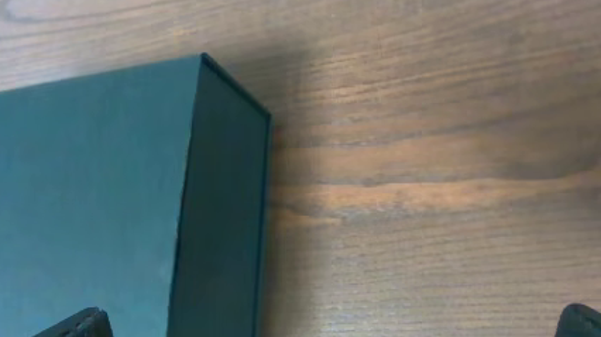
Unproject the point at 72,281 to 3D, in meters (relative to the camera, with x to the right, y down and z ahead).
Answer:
(-0.110, 0.055, 0.227)

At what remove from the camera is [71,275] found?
9.01 inches

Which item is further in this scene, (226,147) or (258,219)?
(258,219)

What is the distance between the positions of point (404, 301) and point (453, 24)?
17.0 cm

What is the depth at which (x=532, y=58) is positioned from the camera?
0.255 meters

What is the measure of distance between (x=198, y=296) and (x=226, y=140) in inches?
3.36

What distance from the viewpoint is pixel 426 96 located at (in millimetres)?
274

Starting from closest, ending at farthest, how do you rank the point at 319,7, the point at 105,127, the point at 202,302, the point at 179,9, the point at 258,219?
the point at 202,302, the point at 105,127, the point at 258,219, the point at 319,7, the point at 179,9

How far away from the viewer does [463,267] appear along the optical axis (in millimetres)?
238

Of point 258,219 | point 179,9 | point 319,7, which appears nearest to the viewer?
point 258,219

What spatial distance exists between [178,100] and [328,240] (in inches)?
4.54

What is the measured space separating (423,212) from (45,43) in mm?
382

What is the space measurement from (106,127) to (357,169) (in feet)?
0.468

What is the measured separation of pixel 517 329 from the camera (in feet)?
0.719

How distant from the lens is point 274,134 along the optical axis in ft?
1.014

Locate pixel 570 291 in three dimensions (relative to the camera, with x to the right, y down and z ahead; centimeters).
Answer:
(13.2, 6.0, 21.5)

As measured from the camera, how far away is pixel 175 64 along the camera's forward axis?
0.810 ft

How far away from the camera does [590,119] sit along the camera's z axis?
0.766 feet

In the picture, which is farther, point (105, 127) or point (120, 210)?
point (105, 127)

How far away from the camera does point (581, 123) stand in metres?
0.235

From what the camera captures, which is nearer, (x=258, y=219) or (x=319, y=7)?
(x=258, y=219)

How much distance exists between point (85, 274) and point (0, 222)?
74 millimetres

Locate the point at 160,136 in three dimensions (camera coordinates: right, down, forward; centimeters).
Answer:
(-7.0, -1.6, 23.5)
